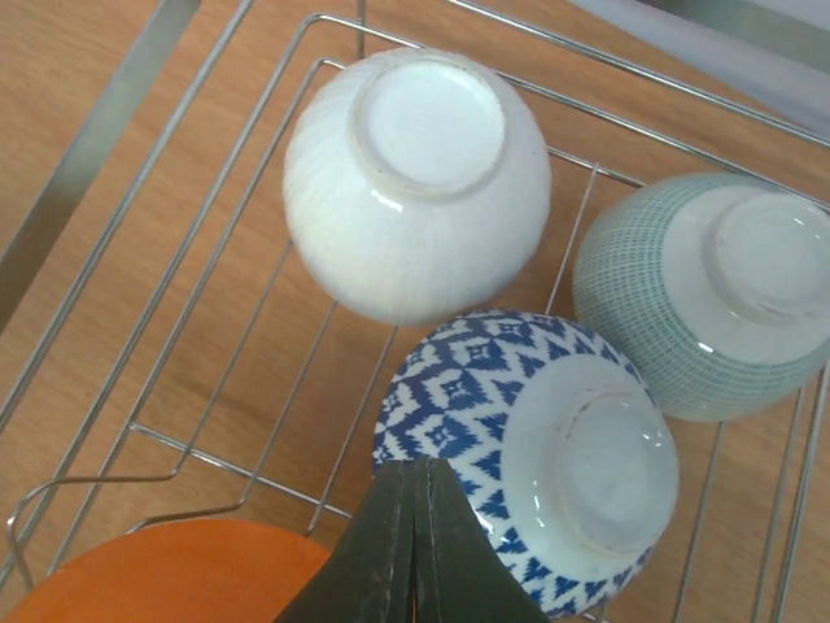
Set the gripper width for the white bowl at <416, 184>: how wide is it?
3.9 inches.

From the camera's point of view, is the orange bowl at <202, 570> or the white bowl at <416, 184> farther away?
The white bowl.

